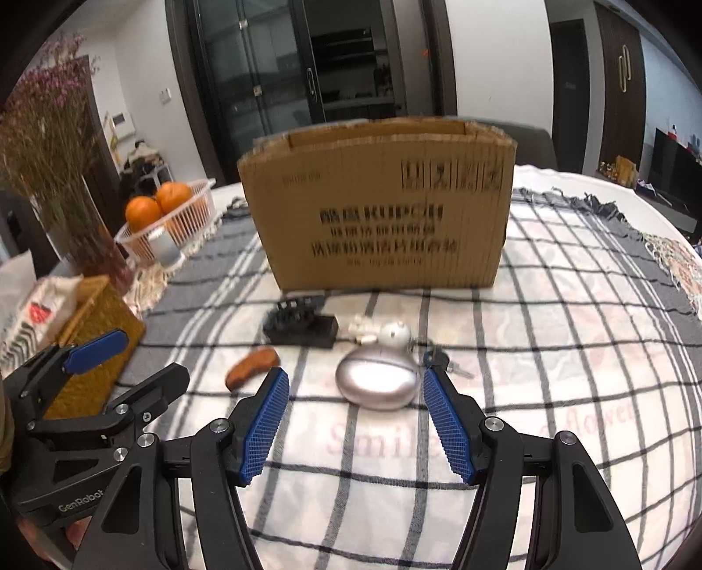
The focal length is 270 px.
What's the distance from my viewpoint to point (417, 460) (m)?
0.157
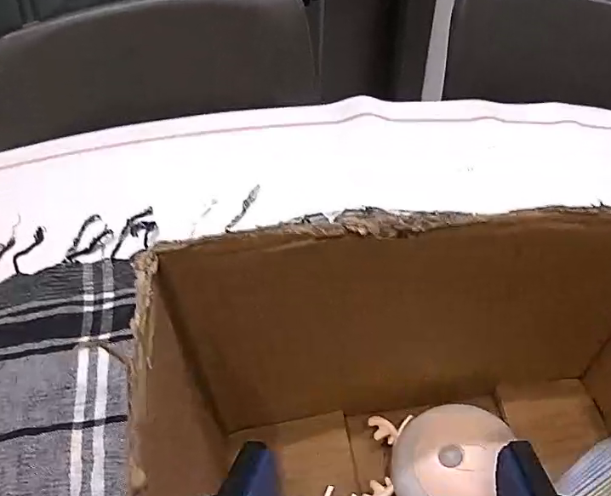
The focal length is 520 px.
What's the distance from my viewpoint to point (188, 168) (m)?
0.453
